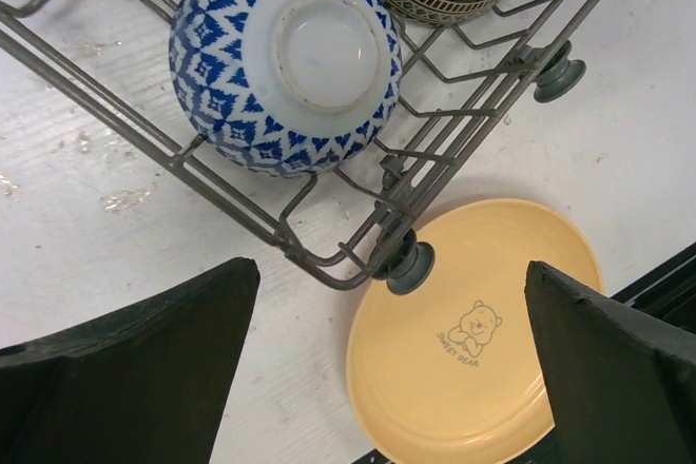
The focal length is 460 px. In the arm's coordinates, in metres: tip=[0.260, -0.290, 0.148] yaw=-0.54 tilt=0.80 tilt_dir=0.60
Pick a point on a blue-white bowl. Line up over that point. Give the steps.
Blue-white bowl: pixel (285, 53)
Spot straight below the gripper: (308, 208)
Gap right in the picture ~ -0.022 m
Gap up in the picture ~ 0.075 m
Picture right, in the arm's axes = (cos(yaw), sin(yaw)) = (cos(-0.54), sin(-0.54)) = (0.858, -0.514)
Picture up, in the arm's axes = (-sin(yaw), cos(yaw)) = (0.514, 0.858)
Move = gap right * picture right + gap up * picture up = -0.022 * (0.858, -0.514) + 0.075 * (0.514, 0.858) = (0.020, 0.076) m
Target = tip + move = (0.260, -0.290) + (0.020, 0.076) = (0.280, -0.214) m
Distance to move = sqrt(0.020**2 + 0.076**2) = 0.079 m
Lined up before moving (within 0.02 m)? 0.079 >= 0.02, so no
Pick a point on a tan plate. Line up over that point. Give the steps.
Tan plate: pixel (443, 373)
Spot straight below the gripper: (308, 208)
Gap right in the picture ~ 0.093 m
Gap up in the picture ~ -0.125 m
Picture right, in the arm's axes = (cos(yaw), sin(yaw)) = (cos(-0.54), sin(-0.54)) = (0.858, -0.514)
Picture up, in the arm's axes = (-sin(yaw), cos(yaw)) = (0.514, 0.858)
Move = gap right * picture right + gap up * picture up = 0.093 * (0.858, -0.514) + (-0.125) * (0.514, 0.858) = (0.016, -0.155) m
Target = tip + move = (0.260, -0.290) + (0.016, -0.155) = (0.276, -0.445) m
Distance to move = sqrt(0.016**2 + (-0.155)**2) = 0.156 m
Lined up before moving (within 0.02 m)? 0.156 >= 0.02, so no
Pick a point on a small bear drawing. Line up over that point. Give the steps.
Small bear drawing: pixel (471, 334)
Spot straight below the gripper: (308, 208)
Gap right in the picture ~ 0.114 m
Gap up in the picture ~ -0.098 m
Picture right, in the arm's axes = (cos(yaw), sin(yaw)) = (cos(-0.54), sin(-0.54)) = (0.858, -0.514)
Picture up, in the arm's axes = (-sin(yaw), cos(yaw)) = (0.514, 0.858)
Move = gap right * picture right + gap up * picture up = 0.114 * (0.858, -0.514) + (-0.098) * (0.514, 0.858) = (0.047, -0.143) m
Target = tip + move = (0.260, -0.290) + (0.047, -0.143) = (0.307, -0.433) m
Distance to move = sqrt(0.047**2 + (-0.143)**2) = 0.151 m
Lined up before moving (within 0.02 m)? 0.151 >= 0.02, so no
